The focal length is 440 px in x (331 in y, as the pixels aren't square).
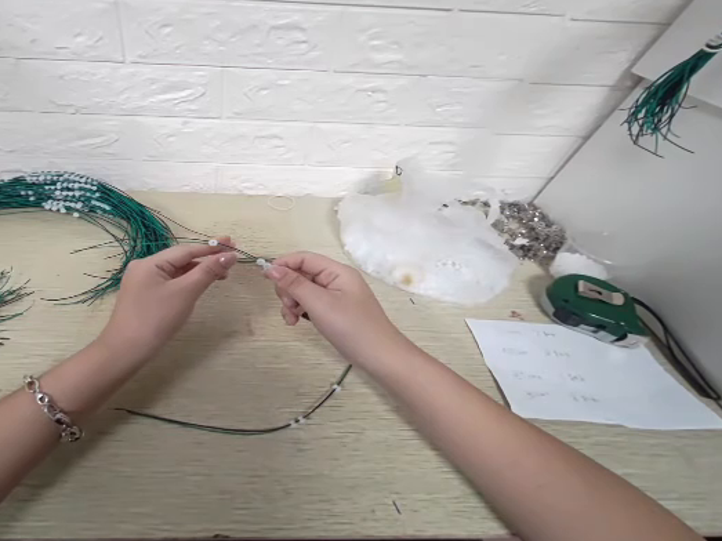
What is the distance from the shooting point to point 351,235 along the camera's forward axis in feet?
1.55

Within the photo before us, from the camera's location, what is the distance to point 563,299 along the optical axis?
0.49 m

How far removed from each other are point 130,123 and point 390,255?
32.5cm

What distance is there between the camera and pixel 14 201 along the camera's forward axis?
38.6 centimetres

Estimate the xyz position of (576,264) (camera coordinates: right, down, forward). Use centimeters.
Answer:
(20.7, -1.5, 52.9)

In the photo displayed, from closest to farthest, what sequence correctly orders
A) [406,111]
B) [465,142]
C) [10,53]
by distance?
[10,53] < [406,111] < [465,142]

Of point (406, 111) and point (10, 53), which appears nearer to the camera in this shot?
point (10, 53)

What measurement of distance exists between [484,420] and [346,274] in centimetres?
13.1

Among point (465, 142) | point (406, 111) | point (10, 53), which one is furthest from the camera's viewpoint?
point (465, 142)

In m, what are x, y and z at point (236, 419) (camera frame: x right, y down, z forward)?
(-0.089, 0.135, 0.331)

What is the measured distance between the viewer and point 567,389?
16.97 inches

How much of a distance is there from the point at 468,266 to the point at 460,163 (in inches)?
7.09

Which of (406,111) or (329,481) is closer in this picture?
(329,481)

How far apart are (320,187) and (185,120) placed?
0.659 feet

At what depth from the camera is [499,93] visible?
46.9 centimetres

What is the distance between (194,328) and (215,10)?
364 millimetres

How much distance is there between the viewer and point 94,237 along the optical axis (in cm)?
39.2

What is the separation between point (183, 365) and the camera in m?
0.35

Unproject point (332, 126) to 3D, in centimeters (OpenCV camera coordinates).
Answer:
(-2.7, -20.6, 46.3)

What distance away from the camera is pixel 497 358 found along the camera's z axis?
43.7cm

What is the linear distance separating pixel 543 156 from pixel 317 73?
1.031 ft

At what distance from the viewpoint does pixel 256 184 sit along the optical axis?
518mm
